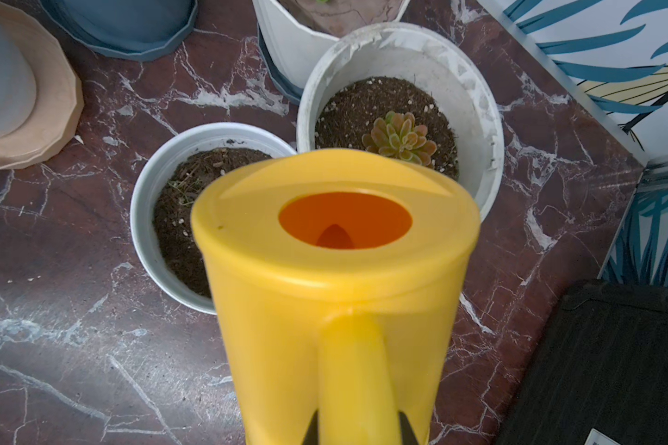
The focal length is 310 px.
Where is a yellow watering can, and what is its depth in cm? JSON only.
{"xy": [337, 284], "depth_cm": 7.0}
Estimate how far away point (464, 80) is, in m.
0.26
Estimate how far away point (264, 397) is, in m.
0.10
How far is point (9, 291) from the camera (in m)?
0.29
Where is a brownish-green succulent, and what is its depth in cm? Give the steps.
Pixel: (401, 136)
Edge pixels: (372, 128), (436, 144)
Size in the image = √((436 − 372)² + (144 − 128)²) = 66 px
Physical size ≈ 5.7 cm
Distance = focal length × physical size / size in the image = 310 × 5.7 / 66 = 26.8 cm
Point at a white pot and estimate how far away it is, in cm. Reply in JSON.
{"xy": [478, 87], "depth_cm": 25.4}
